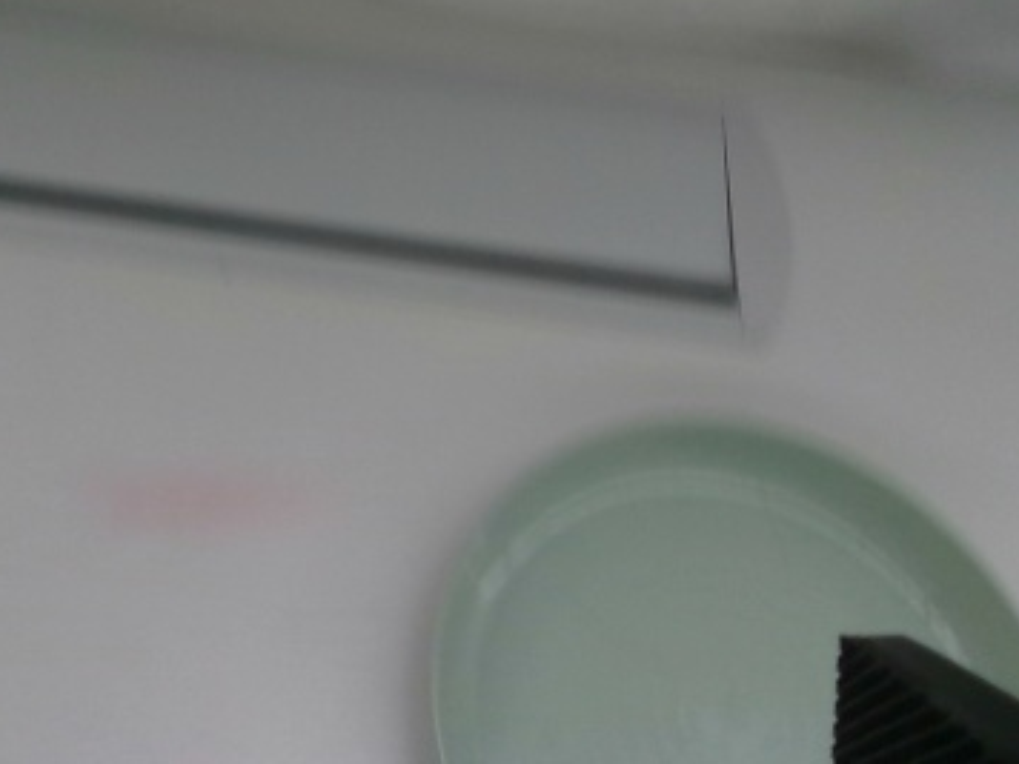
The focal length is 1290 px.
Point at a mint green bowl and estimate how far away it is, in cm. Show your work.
Location: (739, 610)
Edge pixels: (442, 593), (1003, 593)
Size in pixels = 1003 − 442 = 561 px
Physical size ≈ 17.2 cm
Depth = focal length × physical size ÷ size in pixels = 1290 × 17.2 ÷ 561 = 39.6 cm
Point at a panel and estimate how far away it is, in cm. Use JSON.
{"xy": [339, 190], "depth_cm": 48.0}
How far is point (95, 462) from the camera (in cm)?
40.0
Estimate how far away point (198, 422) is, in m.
0.410
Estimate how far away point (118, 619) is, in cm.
37.2
